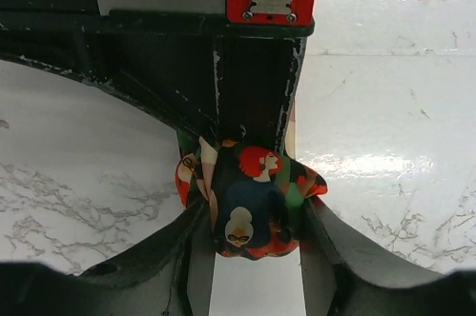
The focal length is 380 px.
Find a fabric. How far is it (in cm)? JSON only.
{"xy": [254, 187], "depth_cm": 12.9}
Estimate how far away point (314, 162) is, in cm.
17.5
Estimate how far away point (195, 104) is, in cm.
13.0
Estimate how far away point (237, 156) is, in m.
0.13
